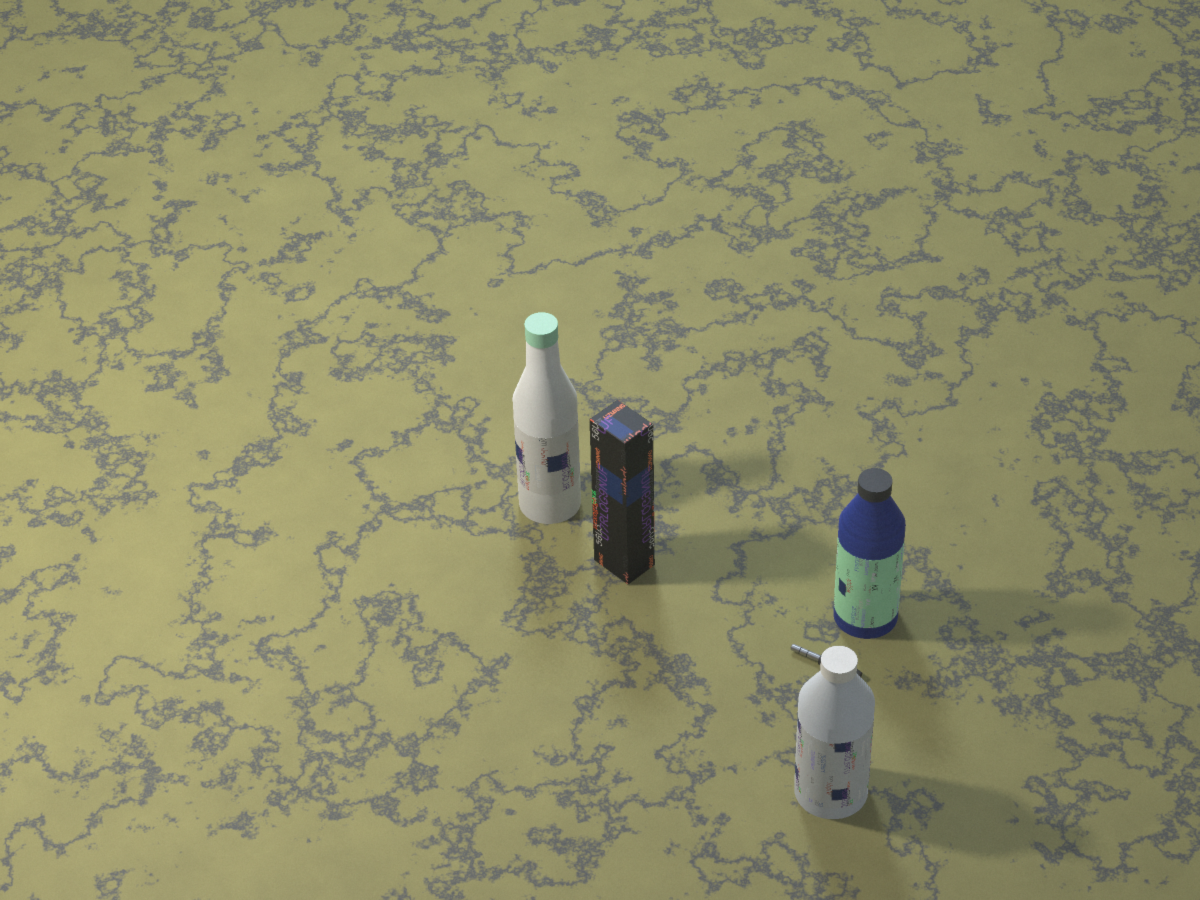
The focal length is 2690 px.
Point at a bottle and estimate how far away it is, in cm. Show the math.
Location: (869, 559)
Edge pixels: (837, 550), (902, 555)
Size in pixels = sqrt((902 - 837)^2 + (555 - 550)^2) = 65 px
True size: about 5.8 cm
Distance = focal length * true size / size in pixels = 2690 * 5.8 / 65 = 240.0 cm
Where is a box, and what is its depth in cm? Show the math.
Location: (622, 491)
Edge pixels: (592, 493), (653, 491)
Size in pixels = sqrt((653 - 592)^2 + (493 - 491)^2) = 61 px
True size: about 5.6 cm
Distance = focal length * true size / size in pixels = 2690 * 5.6 / 61 = 247.0 cm
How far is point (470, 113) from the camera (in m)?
3.03
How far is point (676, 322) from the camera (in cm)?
277.3
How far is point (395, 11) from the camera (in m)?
3.17
